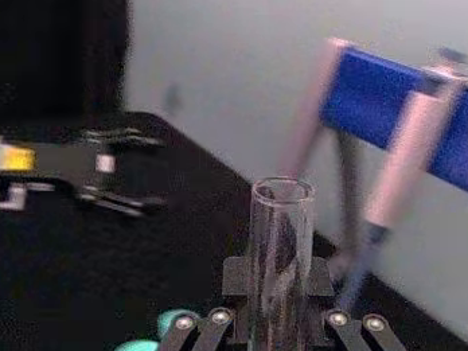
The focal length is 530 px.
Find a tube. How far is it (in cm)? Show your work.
Pixel: (283, 202)
Opposite edges: (249, 278), (307, 280)
Apparent size = sqrt((307 - 249)^2 + (280 - 278)^2) = 58 px
Actual size ≈ 1.5 cm
Distance = focal length * actual size / apparent size = 530 * 1.5 / 58 = 13.7 cm
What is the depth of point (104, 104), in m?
1.126
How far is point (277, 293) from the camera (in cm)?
13.9
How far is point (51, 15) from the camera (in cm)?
103.8
